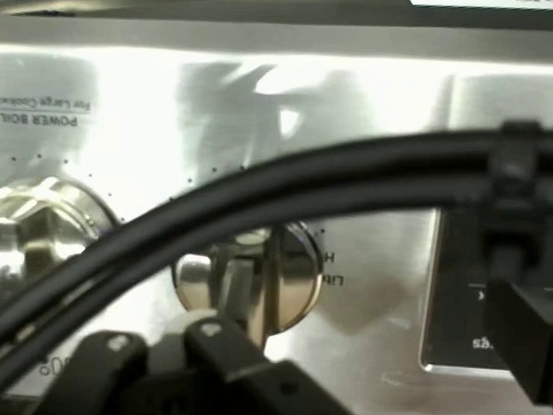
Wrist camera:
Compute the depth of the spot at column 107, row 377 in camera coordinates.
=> Its depth is about 4.1 inches.
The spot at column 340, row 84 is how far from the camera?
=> Somewhere near 6.9 inches.
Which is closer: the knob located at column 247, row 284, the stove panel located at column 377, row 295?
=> the knob
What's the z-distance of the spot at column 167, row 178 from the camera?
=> Its depth is about 7.5 inches.
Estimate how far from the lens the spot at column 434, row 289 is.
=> 7.7 inches, roughly.
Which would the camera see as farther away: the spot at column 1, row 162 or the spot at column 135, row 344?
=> The spot at column 1, row 162 is deeper.
